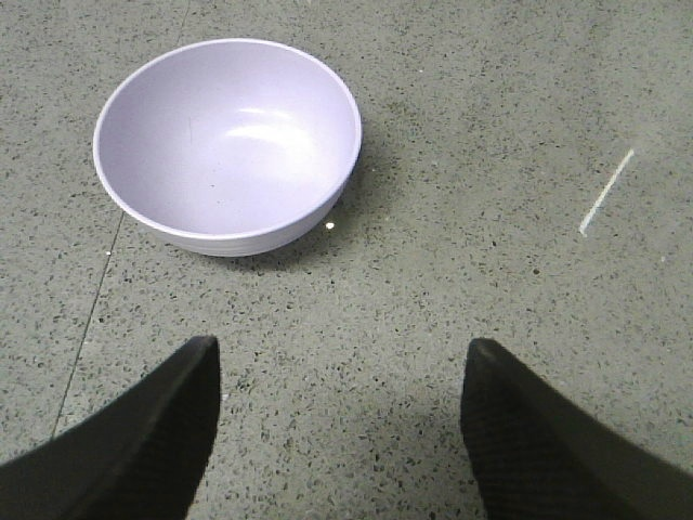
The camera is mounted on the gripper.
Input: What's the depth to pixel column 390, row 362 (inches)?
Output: 10.7 in
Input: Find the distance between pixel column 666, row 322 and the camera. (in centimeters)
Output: 28.6 cm
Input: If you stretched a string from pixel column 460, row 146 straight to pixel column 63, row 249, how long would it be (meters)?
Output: 0.244 m
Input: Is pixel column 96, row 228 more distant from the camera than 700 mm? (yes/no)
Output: no
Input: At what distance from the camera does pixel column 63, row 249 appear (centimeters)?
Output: 30.0 cm
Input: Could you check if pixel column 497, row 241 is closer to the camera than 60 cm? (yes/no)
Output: yes
